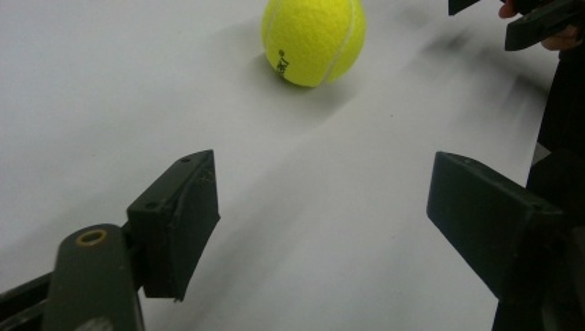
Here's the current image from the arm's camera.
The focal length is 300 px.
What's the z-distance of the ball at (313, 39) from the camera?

164 millimeters.

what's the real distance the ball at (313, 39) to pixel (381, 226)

112 millimeters.

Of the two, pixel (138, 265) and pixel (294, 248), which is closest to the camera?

Pixel (138, 265).

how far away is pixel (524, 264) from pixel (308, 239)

98 millimeters.

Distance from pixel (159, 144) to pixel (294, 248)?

89 millimeters.

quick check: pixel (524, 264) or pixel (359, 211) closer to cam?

Pixel (524, 264).

